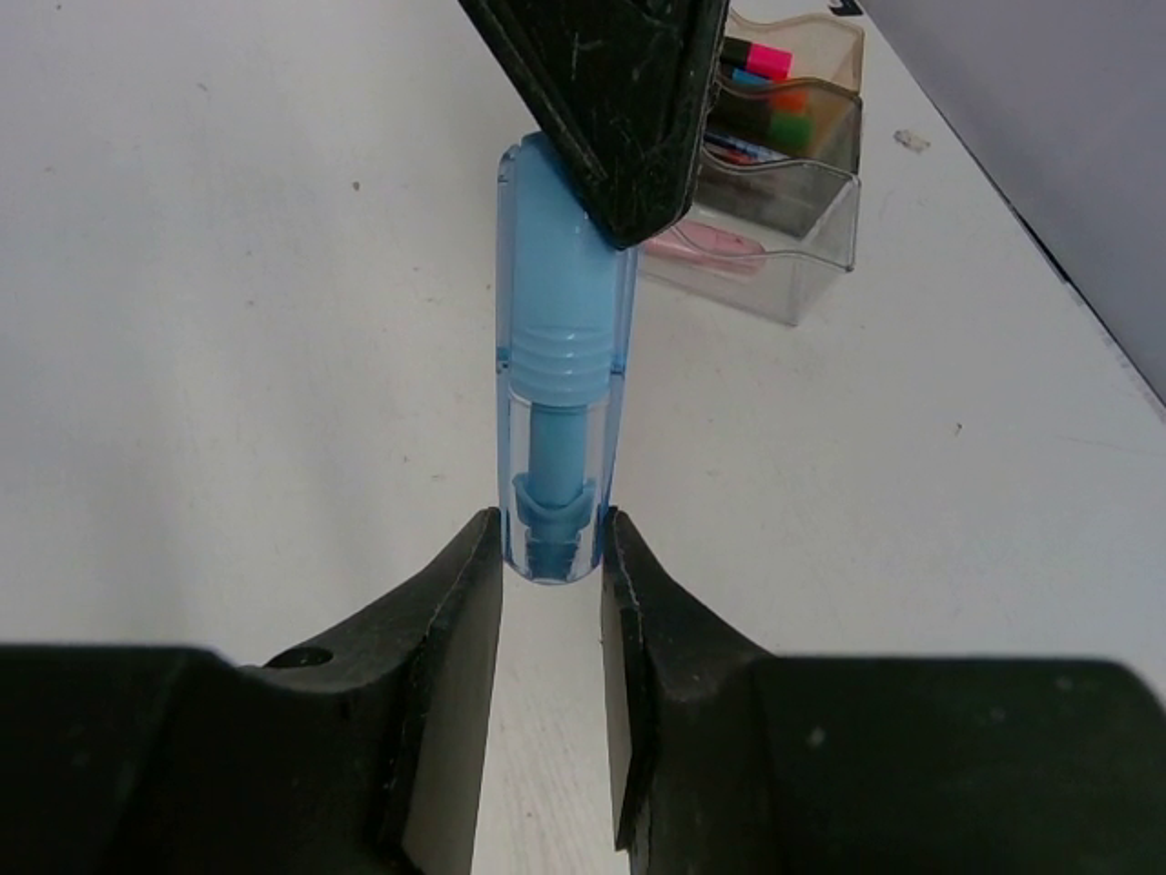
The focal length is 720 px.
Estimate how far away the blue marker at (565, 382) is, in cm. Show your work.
Actual span ≈ 7.5 cm
Edges: (563, 582), (568, 181)
Apparent span = √((568 − 563)² + (582 − 181)²) = 401 px
Depth = focal length × actual span ÷ apparent span = 720 × 7.5 ÷ 401 = 13.5 cm
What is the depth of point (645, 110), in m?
0.112
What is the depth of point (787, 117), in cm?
50.2
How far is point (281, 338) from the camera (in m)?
0.382
